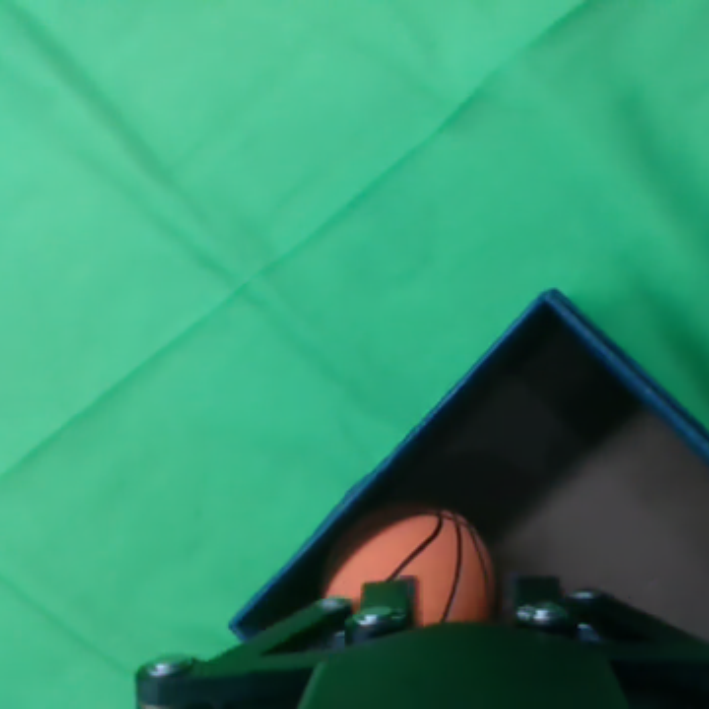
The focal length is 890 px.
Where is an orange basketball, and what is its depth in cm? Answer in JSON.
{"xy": [424, 548], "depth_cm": 29.3}
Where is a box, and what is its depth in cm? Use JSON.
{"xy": [613, 501], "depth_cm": 33.5}
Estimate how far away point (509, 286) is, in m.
0.346
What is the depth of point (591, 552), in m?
0.335
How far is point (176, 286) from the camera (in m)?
0.367
